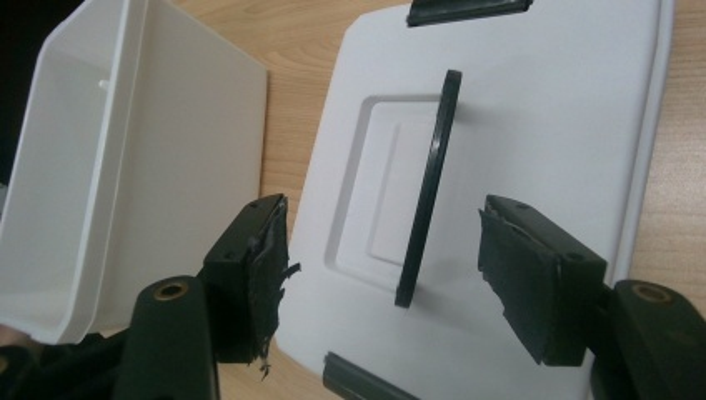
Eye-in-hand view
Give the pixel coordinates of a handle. (428,187)
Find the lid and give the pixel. (540,117)
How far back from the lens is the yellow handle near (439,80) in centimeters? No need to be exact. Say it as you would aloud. Not found.
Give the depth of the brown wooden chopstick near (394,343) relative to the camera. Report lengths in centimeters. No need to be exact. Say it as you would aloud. Not in this picture.
